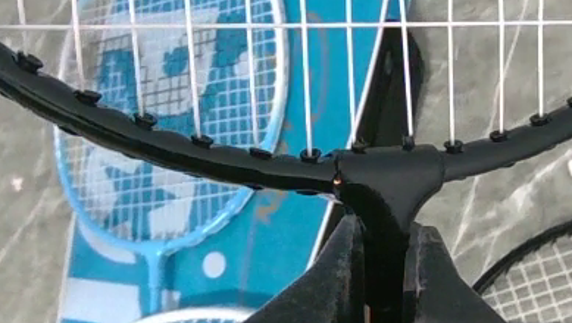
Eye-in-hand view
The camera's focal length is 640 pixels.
| farther-by the spot at pixel (469, 9) vs the spot at pixel (288, 300) | 25.4 centimeters |
| the spot at pixel (413, 181) observed depth | 11.9 centimeters |
| the spot at pixel (390, 163) or the spot at pixel (281, 313) in front | The spot at pixel (281, 313) |
| the spot at pixel (181, 46) camera depth | 45.8 centimeters |
| depth reading for the spot at pixel (224, 9) | 44.2 centimeters |
| line length the spot at pixel (288, 300) to the spot at pixel (413, 181) | 3.5 centimeters |
